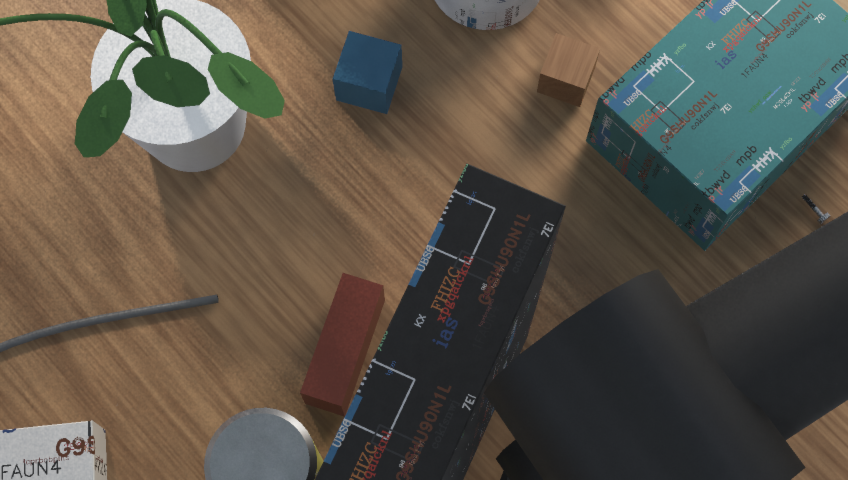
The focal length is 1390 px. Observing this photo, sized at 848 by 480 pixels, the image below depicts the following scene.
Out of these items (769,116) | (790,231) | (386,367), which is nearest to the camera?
(386,367)

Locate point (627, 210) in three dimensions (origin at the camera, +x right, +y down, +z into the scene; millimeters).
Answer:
(144, -21, 980)

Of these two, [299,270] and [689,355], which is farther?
[299,270]

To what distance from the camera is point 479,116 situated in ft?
3.284

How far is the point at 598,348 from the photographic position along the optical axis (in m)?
0.501

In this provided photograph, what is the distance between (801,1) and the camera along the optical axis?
94.0 cm

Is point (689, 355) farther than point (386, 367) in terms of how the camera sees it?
No

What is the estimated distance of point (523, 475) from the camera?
759mm

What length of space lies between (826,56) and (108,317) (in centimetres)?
51.7

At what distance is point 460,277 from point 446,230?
0.025m

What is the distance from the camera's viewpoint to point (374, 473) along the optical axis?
0.643m

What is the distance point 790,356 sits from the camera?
1.716ft

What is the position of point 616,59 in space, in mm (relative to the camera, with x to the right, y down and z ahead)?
(141, -132, 1014)

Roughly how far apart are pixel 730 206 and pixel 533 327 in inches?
6.24

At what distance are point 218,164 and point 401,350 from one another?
371 mm

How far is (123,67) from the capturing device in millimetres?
910

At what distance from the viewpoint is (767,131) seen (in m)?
0.912

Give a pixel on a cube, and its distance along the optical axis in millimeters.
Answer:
[367,72], 969 millimeters
